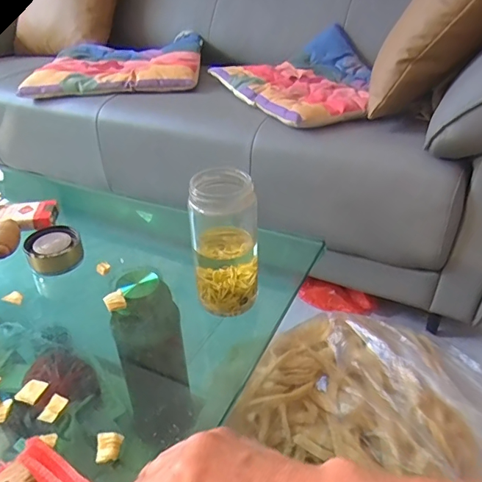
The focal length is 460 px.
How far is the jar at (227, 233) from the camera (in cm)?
48.6
